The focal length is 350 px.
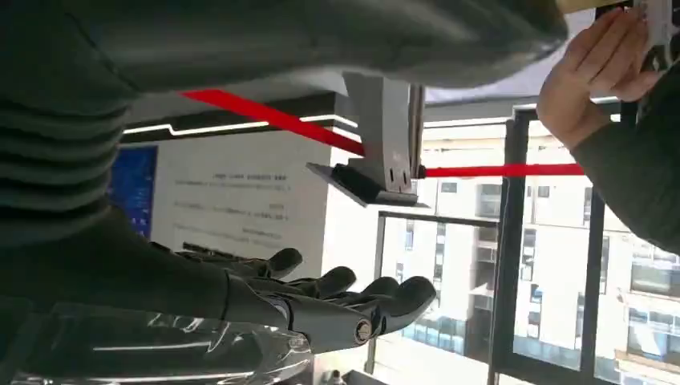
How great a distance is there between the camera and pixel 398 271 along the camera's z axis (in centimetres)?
411.9

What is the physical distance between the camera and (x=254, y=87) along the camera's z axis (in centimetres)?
339.8
